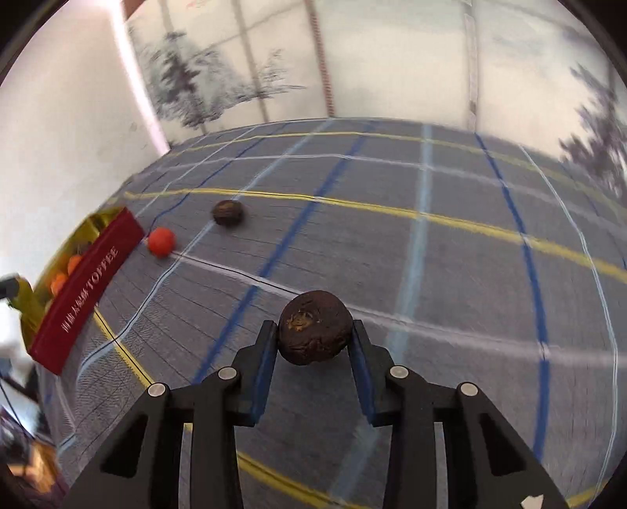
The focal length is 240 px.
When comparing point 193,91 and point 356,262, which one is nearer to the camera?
point 356,262

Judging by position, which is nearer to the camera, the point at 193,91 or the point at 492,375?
the point at 492,375

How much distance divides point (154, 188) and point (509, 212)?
571 mm

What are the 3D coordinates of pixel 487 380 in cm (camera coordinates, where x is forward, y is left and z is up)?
(9.7, -9.8, -6.4)

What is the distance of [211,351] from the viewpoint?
142mm

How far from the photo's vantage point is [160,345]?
0.15 meters

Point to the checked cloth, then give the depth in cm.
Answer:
(432, 275), 15.4 cm

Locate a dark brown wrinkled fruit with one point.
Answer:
[315,327]

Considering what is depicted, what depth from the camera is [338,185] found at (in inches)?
9.92

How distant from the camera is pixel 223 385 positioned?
6.7cm

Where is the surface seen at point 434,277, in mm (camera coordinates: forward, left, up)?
(152, -84, -8)

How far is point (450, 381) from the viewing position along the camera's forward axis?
0.10m

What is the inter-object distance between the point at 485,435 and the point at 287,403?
99 millimetres

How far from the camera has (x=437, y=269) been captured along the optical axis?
0.511ft

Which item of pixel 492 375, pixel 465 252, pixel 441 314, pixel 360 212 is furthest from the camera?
pixel 360 212

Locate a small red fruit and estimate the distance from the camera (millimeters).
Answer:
(162, 242), 211 millimeters

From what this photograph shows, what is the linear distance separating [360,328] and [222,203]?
191 mm

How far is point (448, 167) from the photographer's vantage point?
0.25 metres

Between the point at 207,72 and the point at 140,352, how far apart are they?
1.44 metres

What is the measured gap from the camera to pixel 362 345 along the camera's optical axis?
92mm
